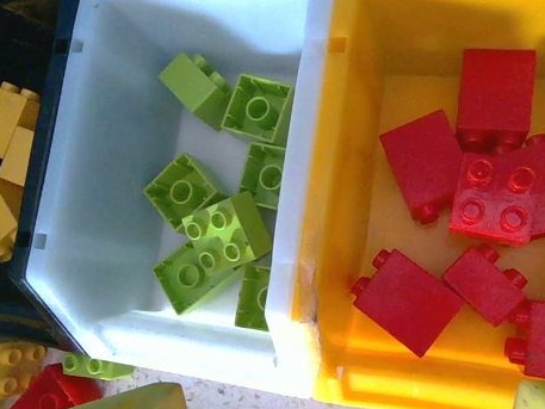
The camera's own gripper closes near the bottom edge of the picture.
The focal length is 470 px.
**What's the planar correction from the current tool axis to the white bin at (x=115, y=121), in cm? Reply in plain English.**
11.4 cm left and 2.0 cm up should do it.

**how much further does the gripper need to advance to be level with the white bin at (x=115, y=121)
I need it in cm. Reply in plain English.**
The white bin at (x=115, y=121) is 16.2 cm ahead.

